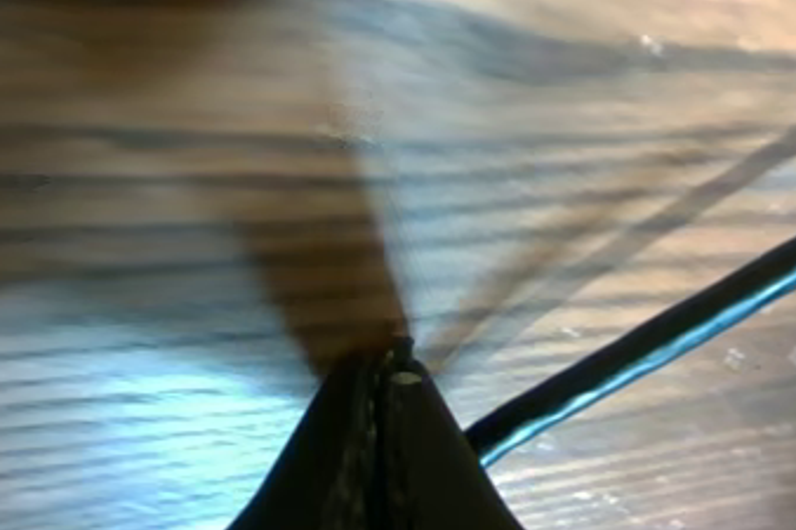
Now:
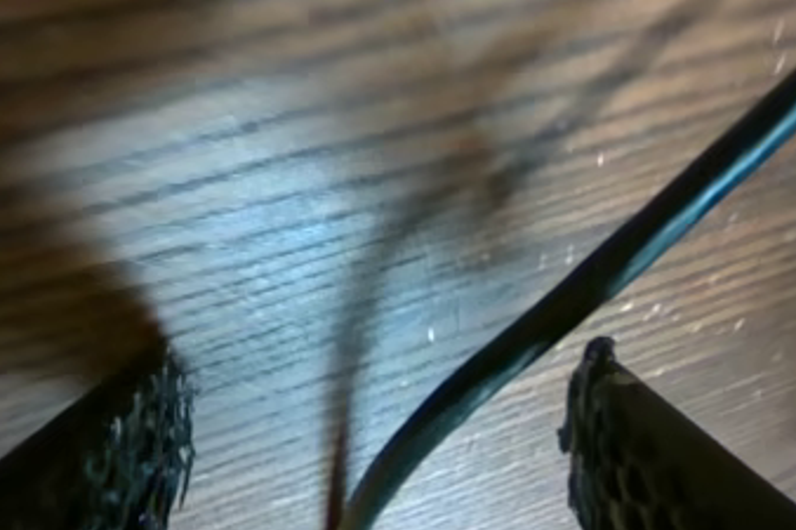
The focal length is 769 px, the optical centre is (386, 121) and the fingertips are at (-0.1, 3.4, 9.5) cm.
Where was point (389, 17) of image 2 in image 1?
[450, 223]
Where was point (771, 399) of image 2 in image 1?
out of view
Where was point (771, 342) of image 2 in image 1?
out of view
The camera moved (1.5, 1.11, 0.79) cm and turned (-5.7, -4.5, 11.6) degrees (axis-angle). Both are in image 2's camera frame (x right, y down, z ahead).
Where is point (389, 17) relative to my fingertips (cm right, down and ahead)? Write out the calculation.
Same point in image 1: (450, 223)
Lens distortion: small
With the camera's turn undone = (450, 223) rotated by (5.7, 4.5, -11.6) degrees = (522, 126)
Disparity in x = 522 - 389 = 133 px
Pixels from centre = 522 - 386 = 136 px
Depth = (focal length * move right - pixels from centre * move ahead) / disparity = (769 * 1.5 - 136 * 0.79) / 133 = (1153.5 - 107.44) / 133 = 1046.06 / 133 = 7.9 cm
Right of the camera = (x - centre x) * depth / focal length = (389 - 386) * 7.9 / 769 = 0.0 cm
Down from the camera = (y - centre y) * depth / focal length = (17 - 121) * 7.9 / 769 = -1.1 cm
Offset = (right, down, depth) - fingertips = (0.0, -1.1, 7.9) - (-0.1, 3.4, 9.5) = (0.1, -4.5, -1.6) cm
Between the fingers? no
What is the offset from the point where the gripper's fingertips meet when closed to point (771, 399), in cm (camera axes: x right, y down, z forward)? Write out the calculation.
Same point in image 1: out of view, so can't triangulate
Estimated depth: about 15.2 cm
Right of the camera = (x - centre x) * depth / focal length = (771 - 386) * 15.2 / 769 = 7.6 cm
Down from the camera = (y - centre y) * depth / focal length = (399 - 121) * 15.2 / 769 = 5.5 cm
Offset = (right, down, depth) - fingertips = (7.6, 5.5, 15.2) - (-0.1, 3.4, 9.5) = (7.7, 2.1, 5.7) cm
Between the fingers? no
